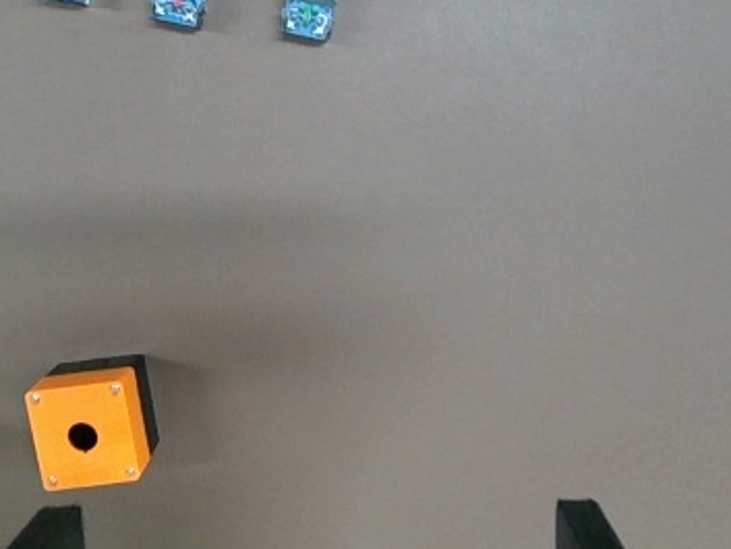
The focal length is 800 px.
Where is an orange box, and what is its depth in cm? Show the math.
Position in the image: (90, 409)
Opposite edges: (84, 361), (99, 484)
Size in the image = sqrt((99 - 84)^2 + (484 - 361)^2) = 124 px
Actual size: about 9.5 cm
Distance from the camera = focal length * actual size / size in the image = 800 * 9.5 / 124 = 61.3 cm
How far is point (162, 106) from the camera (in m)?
0.606
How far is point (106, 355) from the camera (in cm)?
63.7
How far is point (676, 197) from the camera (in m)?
0.629
